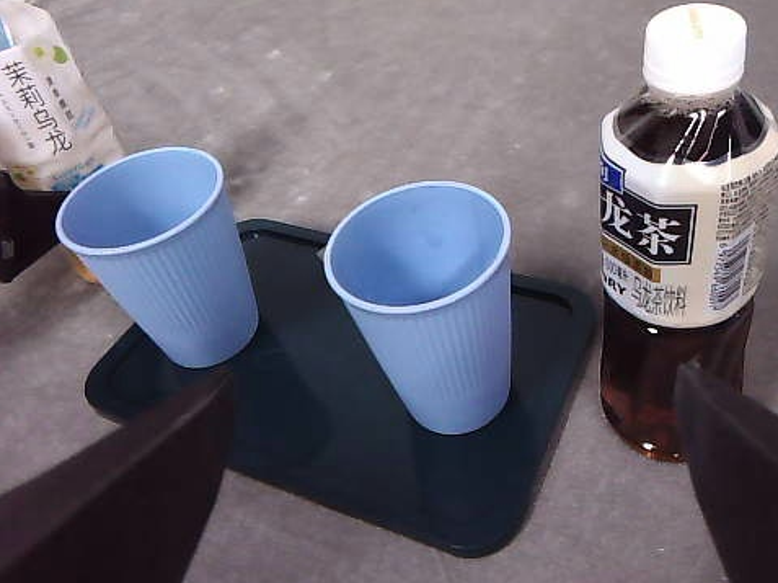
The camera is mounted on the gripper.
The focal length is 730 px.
Input: Describe the move, relative to the hand, that would put the fingertips at the tray at <330, 446>. Use meters.
Output: 0.063 left / 0.171 down / 0.200 forward
Input: Distance, please: fingertips to the oolong bottle at <687, 235>. Use meters. Just the number.
Output: 0.146
